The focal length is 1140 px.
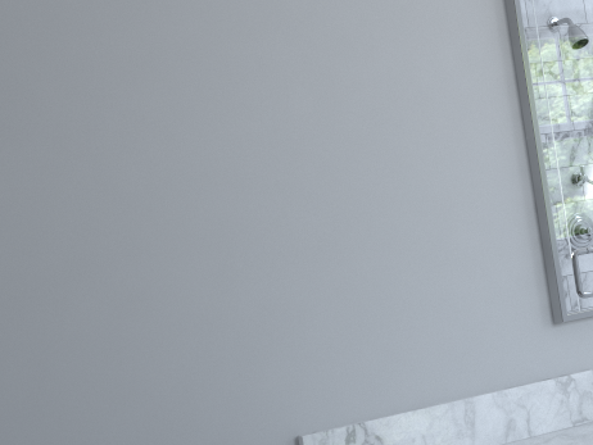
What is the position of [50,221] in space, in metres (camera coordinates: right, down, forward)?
(-0.43, 0.00, 2.04)

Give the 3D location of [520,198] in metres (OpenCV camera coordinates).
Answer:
(0.48, -0.05, 2.40)

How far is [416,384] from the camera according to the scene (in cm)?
228

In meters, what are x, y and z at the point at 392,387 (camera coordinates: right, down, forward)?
(0.19, 0.33, 2.26)

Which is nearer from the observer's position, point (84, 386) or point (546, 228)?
point (84, 386)

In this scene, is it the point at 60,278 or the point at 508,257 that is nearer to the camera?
the point at 60,278

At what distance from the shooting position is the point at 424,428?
226cm

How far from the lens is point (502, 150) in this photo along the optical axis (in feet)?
7.85

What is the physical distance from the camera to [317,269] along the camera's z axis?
87.3 inches

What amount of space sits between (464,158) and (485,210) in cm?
12

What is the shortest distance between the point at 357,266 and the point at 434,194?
23 centimetres

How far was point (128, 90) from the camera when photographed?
2107 mm

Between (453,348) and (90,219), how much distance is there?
782 mm

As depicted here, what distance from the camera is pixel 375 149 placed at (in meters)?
2.28

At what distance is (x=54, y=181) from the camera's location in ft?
6.71

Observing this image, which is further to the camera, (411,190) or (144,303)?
(411,190)

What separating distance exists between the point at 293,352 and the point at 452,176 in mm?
501

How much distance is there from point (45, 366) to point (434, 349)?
30.5 inches

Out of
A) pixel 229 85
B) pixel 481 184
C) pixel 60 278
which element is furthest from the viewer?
pixel 481 184

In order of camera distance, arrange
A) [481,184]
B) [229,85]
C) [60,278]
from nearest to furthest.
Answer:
[60,278], [229,85], [481,184]

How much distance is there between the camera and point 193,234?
2132 millimetres

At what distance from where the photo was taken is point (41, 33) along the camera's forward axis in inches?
80.9

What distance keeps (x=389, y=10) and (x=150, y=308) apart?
777 millimetres
